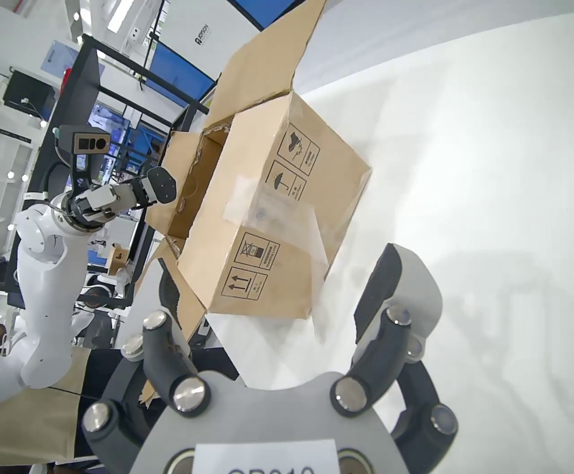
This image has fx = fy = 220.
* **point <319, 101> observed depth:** 42 centimeters
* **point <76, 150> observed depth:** 30 centimeters
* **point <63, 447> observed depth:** 48 centimeters
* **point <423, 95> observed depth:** 26 centimeters
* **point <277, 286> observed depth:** 27 centimeters
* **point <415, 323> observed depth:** 8 centimeters
